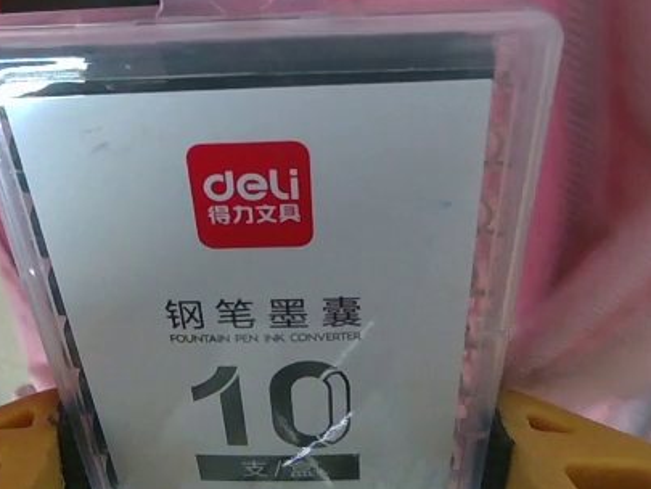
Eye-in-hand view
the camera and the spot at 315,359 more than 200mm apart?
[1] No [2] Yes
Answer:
1
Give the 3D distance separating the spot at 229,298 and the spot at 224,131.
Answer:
20mm
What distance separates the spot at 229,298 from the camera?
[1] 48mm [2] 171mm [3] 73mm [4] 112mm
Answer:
3
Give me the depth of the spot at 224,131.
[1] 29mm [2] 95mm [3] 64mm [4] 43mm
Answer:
3
